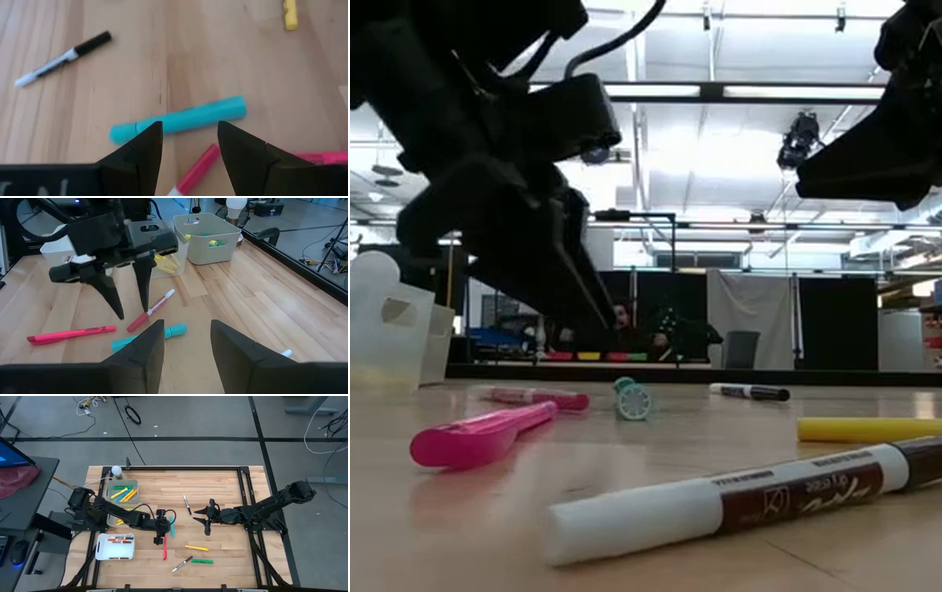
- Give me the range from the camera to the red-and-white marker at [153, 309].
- 33.7 centimeters
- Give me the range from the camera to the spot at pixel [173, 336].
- 29.2 centimeters
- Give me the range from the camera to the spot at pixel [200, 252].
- 44.2 centimeters
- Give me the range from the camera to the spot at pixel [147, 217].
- 57.5 centimeters
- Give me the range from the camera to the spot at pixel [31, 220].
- 327.6 centimeters
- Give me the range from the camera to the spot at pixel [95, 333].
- 29.6 centimeters
